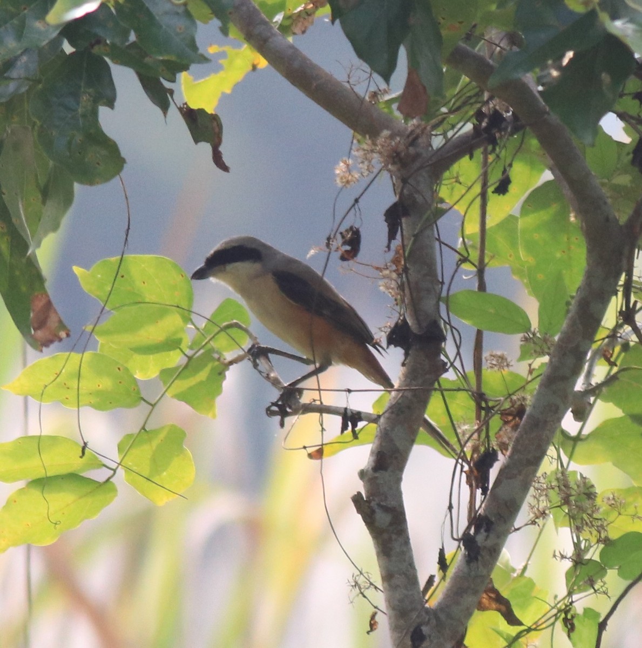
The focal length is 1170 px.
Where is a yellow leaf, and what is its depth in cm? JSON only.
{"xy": [222, 78], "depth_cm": 80.5}
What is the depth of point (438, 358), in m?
0.721
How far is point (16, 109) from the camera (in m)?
0.654
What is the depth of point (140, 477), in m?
0.748
